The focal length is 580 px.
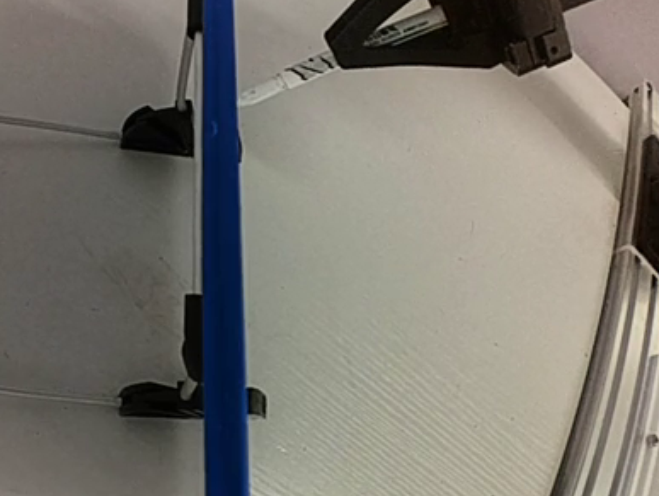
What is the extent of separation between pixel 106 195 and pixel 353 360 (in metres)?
0.171

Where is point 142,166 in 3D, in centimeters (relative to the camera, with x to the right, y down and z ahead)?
(-10.8, -4.9, 32.4)

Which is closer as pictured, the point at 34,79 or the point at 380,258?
the point at 34,79

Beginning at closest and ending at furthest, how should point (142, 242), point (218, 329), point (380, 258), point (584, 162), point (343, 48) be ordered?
1. point (218, 329)
2. point (343, 48)
3. point (142, 242)
4. point (380, 258)
5. point (584, 162)

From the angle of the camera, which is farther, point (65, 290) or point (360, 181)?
point (360, 181)

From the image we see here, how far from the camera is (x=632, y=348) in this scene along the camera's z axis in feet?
1.502

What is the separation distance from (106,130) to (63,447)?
0.185m

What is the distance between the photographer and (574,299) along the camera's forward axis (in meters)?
0.457

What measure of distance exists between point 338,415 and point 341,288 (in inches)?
3.03

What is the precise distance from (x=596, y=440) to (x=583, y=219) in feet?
0.676

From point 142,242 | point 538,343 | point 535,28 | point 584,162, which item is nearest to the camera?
point 535,28

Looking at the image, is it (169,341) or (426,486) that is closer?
(169,341)

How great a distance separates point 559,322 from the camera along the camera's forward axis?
0.436 m

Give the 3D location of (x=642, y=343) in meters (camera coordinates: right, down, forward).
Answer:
(0.284, 0.079, 0.468)

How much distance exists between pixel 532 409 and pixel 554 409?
25mm

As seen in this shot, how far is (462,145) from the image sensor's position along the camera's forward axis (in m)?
0.465

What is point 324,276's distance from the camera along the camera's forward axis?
0.350 m

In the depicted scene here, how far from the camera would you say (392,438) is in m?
0.327

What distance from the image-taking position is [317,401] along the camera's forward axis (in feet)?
1.033

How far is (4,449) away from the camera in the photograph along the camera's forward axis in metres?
0.228

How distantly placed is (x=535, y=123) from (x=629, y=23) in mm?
246

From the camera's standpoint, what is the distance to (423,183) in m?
0.423

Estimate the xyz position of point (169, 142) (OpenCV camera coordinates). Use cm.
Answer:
(-9.2, -6.3, 32.6)
